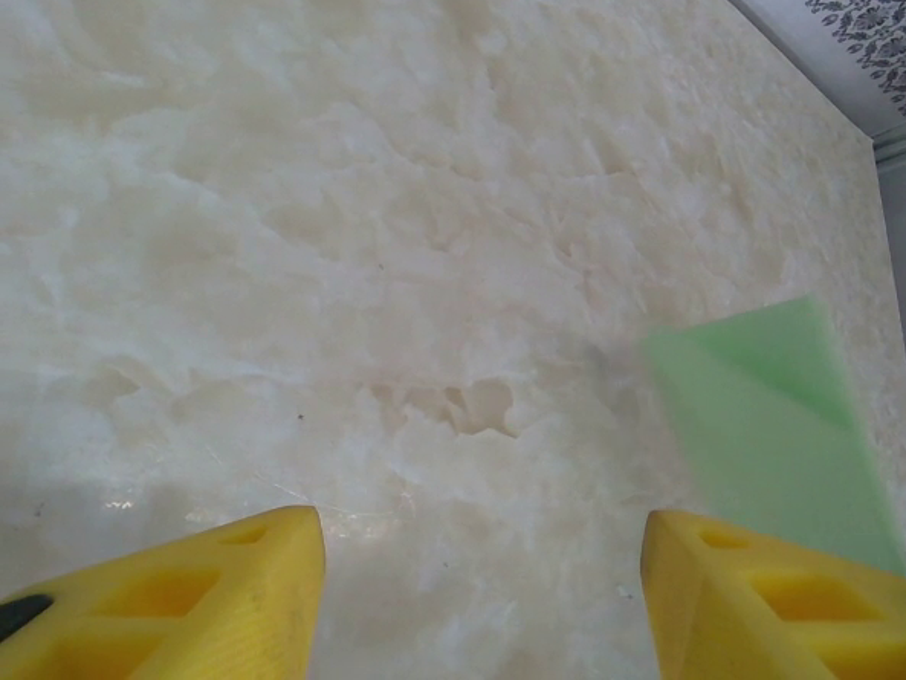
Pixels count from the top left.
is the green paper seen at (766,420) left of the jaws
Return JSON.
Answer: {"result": false}
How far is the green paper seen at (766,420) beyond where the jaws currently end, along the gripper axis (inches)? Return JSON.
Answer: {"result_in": 6.0}
